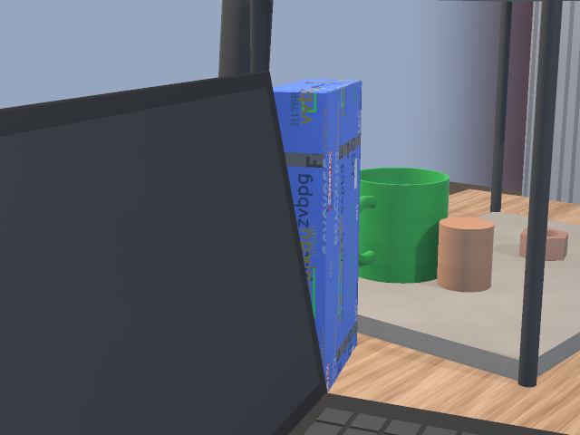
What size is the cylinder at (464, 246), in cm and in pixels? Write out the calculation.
Actual size ≈ 5.9 cm
Opposite edges: (463, 291), (466, 217)
Size in the image = sqrt((466 - 463)^2 + (291 - 217)^2) = 74 px
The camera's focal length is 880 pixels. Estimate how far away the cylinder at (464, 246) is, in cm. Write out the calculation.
Depth = focal length * actual size / size in the image = 880 * 5.9 / 74 = 70.2 cm
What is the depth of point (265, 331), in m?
0.449
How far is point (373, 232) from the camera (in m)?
0.711
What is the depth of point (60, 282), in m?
0.308
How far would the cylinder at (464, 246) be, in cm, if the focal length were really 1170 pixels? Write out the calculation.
Depth = focal length * actual size / size in the image = 1170 * 5.9 / 74 = 93.3 cm
